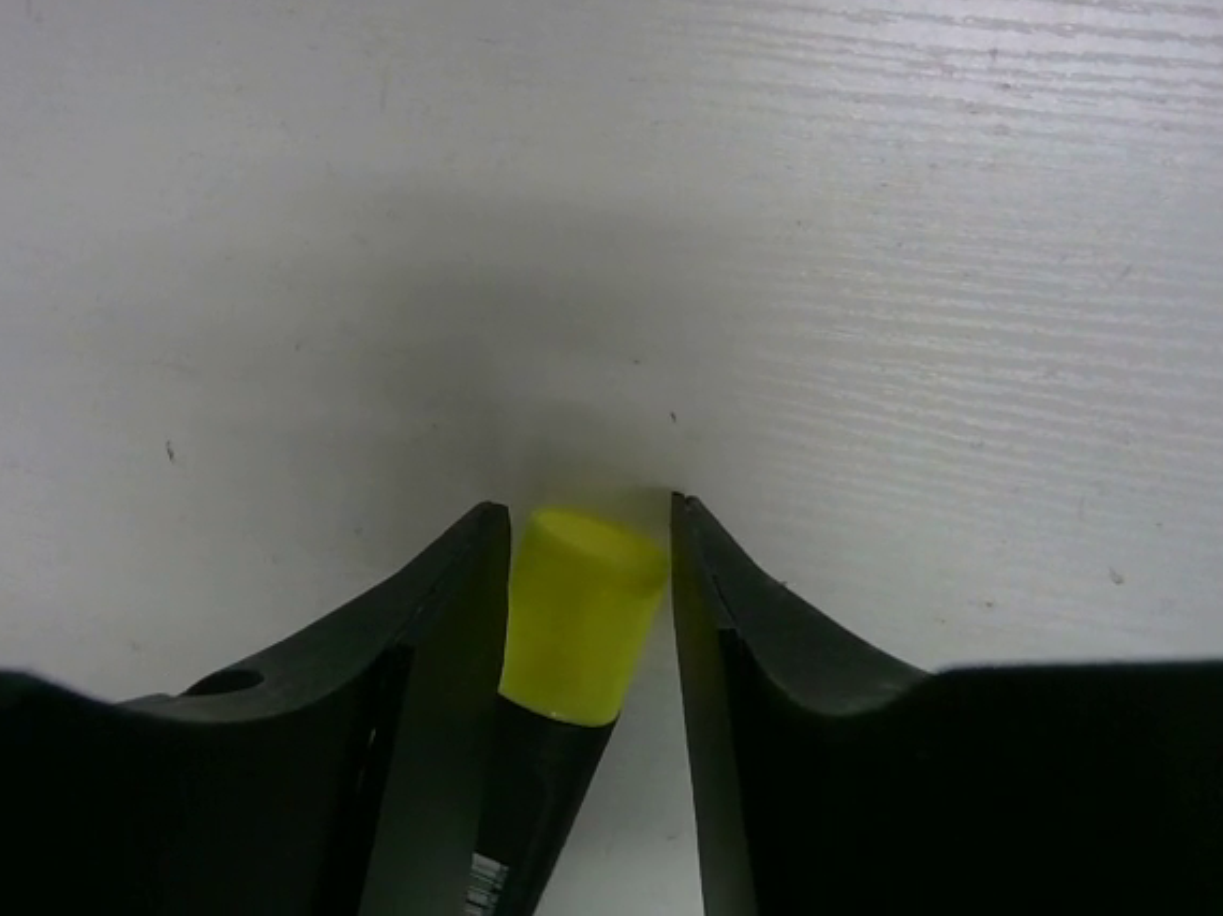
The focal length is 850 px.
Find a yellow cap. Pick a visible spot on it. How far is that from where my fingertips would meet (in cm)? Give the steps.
Where the fingertips would meet: at (590, 517), depth ~ 14.9 cm
Yellow cap: at (588, 578), depth ~ 14.5 cm
Ahead = object depth - fingertip depth = 14.5 - 14.9 = -0.4 cm
Right of the fingertips ~ 0.0 cm
Down from the fingertips ~ 1.0 cm
Total distance = sqrt(ahead**2 + right**2 + down**2) = sqrt((-0.4)**2 + 0.0**2 + 1.0**2) = 1.1 cm
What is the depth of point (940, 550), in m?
0.150
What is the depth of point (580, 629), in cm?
14.6
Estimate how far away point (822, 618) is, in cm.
9.2
